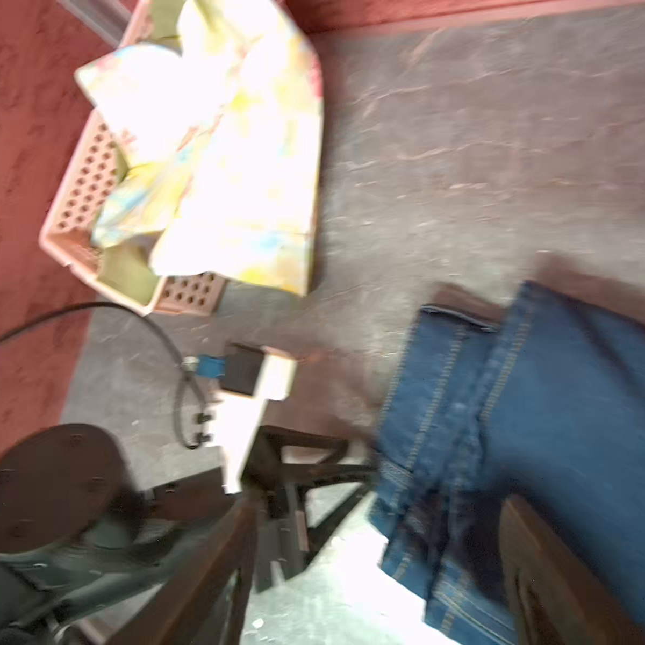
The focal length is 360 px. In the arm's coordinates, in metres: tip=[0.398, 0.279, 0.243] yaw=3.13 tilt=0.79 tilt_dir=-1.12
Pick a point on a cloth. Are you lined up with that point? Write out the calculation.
Cloth: pixel (589, 413)
Spot straight below the gripper: (477, 444)
Error right in the picture ≈ 0.072 m
Error up in the picture ≈ 0.021 m
Picture right, in the arm's axes = (cos(yaw), sin(yaw)) = (cos(3.13), sin(3.13)) = (-1.000, 0.012)
Picture up, in the arm's axes = (-sin(yaw), cos(yaw)) = (-0.012, -1.000)
Move = error right × picture right + error up × picture up = 0.072 × (-1.000, 0.012) + 0.021 × (-0.012, -1.000) = (-0.072, -0.020) m
Goal = tip + move = (0.398, 0.279) + (-0.072, -0.020) = (0.326, 0.259) m
Length of the move = √((-0.072)² + (-0.020)²) = 0.075 m
Lined up (within 0.02 m)? 0.075 ≥ 0.02, so no
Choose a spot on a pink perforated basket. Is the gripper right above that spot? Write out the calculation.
Pink perforated basket: pixel (192, 294)
Spot straight below the gripper: (477, 444)
Error right in the picture ≈ -0.296 m
Error up in the picture ≈ 0.139 m
Picture right, in the arm's axes = (cos(yaw), sin(yaw)) = (cos(3.13), sin(3.13)) = (-1.000, 0.012)
Picture up, in the arm's axes = (-sin(yaw), cos(yaw)) = (-0.012, -1.000)
Move = error right × picture right + error up × picture up = -0.296 × (-1.000, 0.012) + 0.139 × (-0.012, -1.000) = (0.294, -0.143) m
Goal = tip + move = (0.398, 0.279) + (0.294, -0.143) = (0.692, 0.136) m
Length of the move = √(0.294² + (-0.143)²) = 0.327 m
Lined up (within 0.02 m)? 0.327 ≥ 0.02, so no
